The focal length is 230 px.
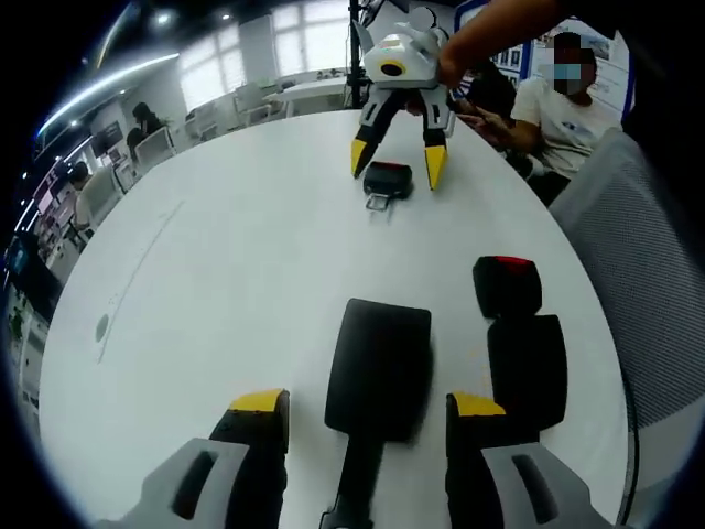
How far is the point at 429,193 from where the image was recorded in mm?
250

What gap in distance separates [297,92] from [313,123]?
1.73 metres

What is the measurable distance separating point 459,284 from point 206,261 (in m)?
0.24

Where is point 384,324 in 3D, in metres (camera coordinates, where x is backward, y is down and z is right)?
(-0.125, 0.023, 0.012)

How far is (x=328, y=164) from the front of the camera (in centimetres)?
30.3

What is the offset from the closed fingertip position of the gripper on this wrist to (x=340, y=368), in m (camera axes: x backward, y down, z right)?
(0.003, -0.015, -0.015)

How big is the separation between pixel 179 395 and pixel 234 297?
3.75 inches

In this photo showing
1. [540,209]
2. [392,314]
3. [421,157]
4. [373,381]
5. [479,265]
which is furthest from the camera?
[421,157]

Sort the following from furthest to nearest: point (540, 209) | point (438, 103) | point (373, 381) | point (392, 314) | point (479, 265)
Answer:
point (540, 209) → point (438, 103) → point (479, 265) → point (392, 314) → point (373, 381)

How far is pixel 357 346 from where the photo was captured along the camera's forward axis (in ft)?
0.39

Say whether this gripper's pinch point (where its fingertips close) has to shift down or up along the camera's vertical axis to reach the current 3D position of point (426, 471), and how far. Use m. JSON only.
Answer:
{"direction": "down", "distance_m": 0.048}

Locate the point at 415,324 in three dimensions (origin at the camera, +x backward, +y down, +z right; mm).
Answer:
(-125, 23, 29)

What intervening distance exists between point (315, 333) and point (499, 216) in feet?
0.75

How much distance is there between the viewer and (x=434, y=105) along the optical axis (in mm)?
199

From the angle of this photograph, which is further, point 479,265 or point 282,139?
point 282,139

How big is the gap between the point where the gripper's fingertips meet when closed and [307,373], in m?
0.04

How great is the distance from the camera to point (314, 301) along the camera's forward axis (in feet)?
0.55

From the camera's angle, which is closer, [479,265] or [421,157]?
[479,265]

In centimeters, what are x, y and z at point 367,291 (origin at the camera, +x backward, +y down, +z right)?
(-17.2, 0.6, 0.3)

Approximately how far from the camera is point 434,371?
134 millimetres

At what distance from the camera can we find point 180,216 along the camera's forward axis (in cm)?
25.9

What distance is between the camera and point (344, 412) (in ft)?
0.34

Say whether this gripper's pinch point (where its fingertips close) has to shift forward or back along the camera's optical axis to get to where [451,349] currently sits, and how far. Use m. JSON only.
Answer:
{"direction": "forward", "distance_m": 0.027}

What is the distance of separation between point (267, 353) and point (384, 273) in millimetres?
106

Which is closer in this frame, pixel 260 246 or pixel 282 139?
pixel 260 246

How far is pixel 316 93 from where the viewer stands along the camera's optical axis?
1.52m

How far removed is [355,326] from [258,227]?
0.544ft
